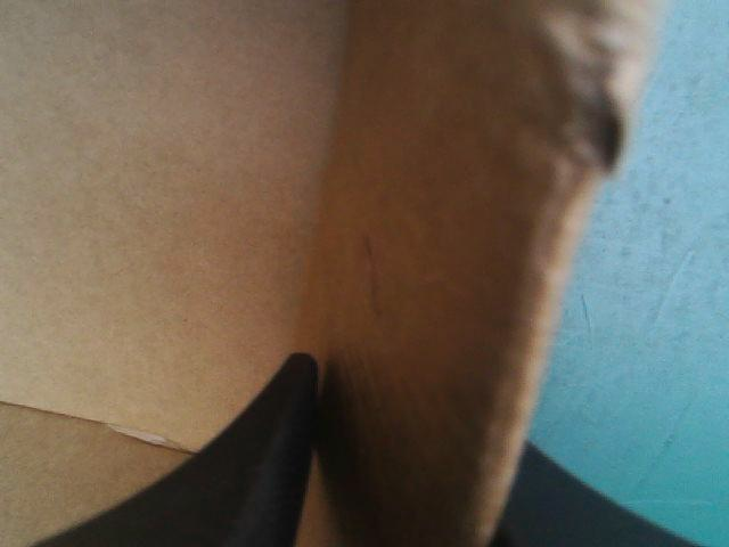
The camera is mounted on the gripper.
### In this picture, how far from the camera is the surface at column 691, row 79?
17 cm

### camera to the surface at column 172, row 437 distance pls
20 cm

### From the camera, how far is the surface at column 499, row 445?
8 cm

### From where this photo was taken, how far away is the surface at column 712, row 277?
18 cm

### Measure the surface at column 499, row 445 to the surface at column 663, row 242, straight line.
13 cm

